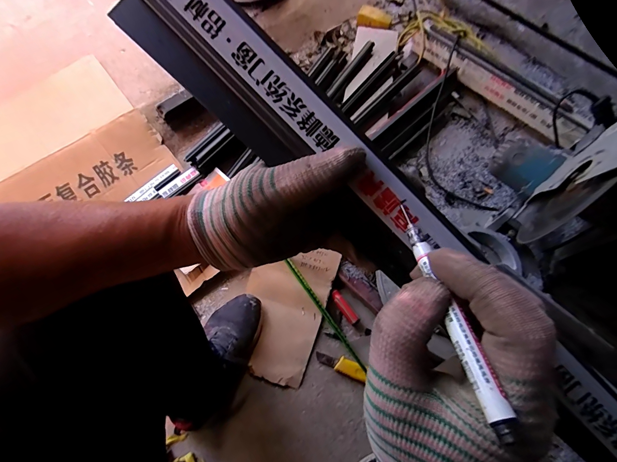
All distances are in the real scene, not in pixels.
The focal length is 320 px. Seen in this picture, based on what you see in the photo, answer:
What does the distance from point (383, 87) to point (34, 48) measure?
106.0 cm

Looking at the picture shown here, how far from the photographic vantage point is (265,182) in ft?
0.654

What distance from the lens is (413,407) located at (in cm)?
15.1

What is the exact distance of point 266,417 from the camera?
2.161 ft

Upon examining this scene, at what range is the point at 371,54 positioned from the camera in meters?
0.952

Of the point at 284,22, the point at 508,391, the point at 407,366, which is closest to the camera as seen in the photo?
the point at 508,391

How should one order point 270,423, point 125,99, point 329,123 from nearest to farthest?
point 329,123
point 270,423
point 125,99

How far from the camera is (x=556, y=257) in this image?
75.6 centimetres

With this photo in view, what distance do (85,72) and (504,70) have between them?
1.156 metres

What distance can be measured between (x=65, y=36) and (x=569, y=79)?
5.060 feet

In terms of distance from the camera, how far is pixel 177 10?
0.210 m

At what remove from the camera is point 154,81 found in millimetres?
898

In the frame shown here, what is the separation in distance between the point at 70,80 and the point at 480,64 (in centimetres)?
113.7

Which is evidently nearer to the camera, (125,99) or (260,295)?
(260,295)

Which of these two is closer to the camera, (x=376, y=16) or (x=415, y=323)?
(x=415, y=323)

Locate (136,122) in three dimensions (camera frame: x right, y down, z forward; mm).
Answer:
(-454, -288, 839)

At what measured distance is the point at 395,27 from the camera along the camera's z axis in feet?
3.305

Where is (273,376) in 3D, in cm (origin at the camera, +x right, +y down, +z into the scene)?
(-7.5, 31.1, 67.9)

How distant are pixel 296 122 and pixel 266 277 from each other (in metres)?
0.573

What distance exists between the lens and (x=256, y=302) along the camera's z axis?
700 millimetres

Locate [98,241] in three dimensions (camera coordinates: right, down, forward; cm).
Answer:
(-15.0, 0.8, 22.6)

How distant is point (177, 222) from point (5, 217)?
0.114m

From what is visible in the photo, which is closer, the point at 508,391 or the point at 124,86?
the point at 508,391
